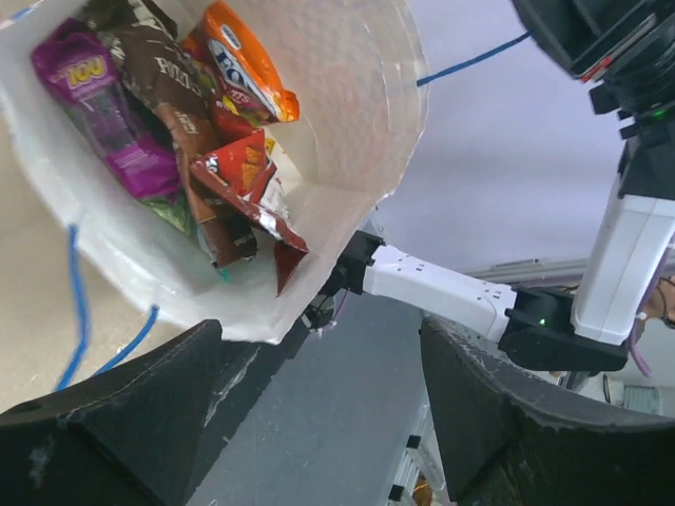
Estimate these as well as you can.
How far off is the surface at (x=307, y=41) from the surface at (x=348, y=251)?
about 27.3 cm
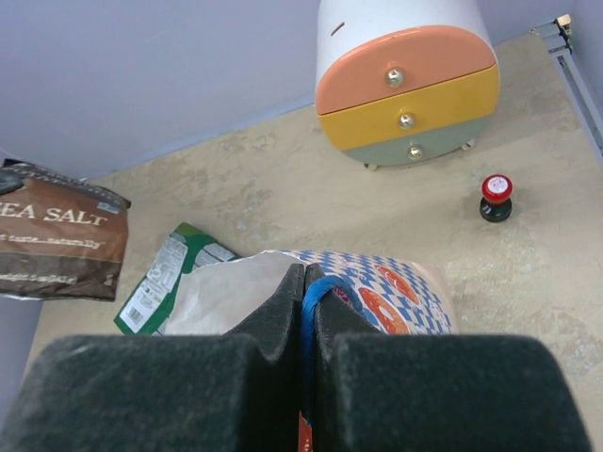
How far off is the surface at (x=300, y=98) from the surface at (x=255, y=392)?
about 77.0 cm
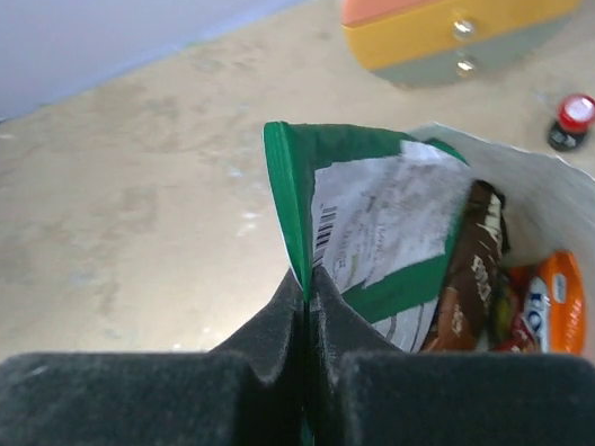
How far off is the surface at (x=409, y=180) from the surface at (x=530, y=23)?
about 34.9 cm
